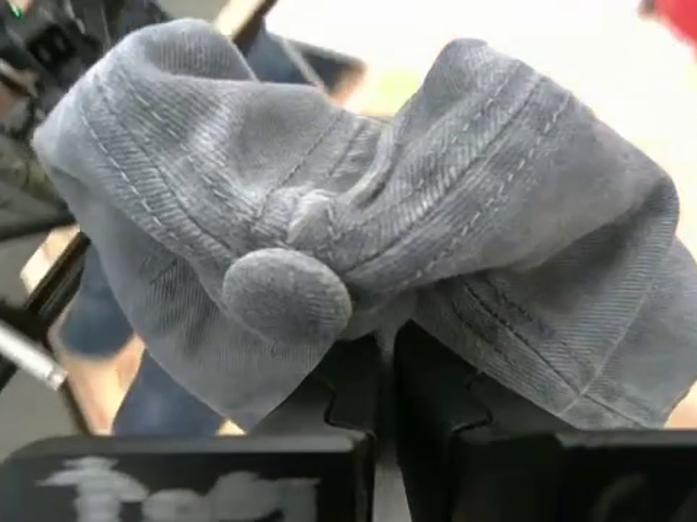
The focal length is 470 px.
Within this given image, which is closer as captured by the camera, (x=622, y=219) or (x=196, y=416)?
(x=622, y=219)

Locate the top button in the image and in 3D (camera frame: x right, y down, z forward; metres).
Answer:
(286, 290), at (-0.011, 0.005, 0.080)

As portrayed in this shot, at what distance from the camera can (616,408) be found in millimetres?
106

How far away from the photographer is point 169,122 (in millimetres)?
88

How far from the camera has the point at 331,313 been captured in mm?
81

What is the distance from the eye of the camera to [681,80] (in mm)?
411

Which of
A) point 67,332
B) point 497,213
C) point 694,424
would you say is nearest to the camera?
point 497,213

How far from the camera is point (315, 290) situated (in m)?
0.080

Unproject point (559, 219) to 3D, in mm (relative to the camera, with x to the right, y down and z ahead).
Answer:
(39, -8, 87)

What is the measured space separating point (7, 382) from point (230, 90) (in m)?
0.824

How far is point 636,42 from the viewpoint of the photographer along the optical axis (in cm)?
44.3

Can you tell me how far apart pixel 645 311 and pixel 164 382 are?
0.472m

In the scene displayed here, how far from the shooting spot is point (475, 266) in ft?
0.282

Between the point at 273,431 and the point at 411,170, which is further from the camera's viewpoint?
the point at 411,170

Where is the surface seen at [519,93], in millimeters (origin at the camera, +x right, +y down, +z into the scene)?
(29, -29, 81)

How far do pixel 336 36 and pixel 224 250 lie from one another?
1.178ft

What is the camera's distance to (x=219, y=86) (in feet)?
0.293

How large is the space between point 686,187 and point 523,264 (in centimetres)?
37.4
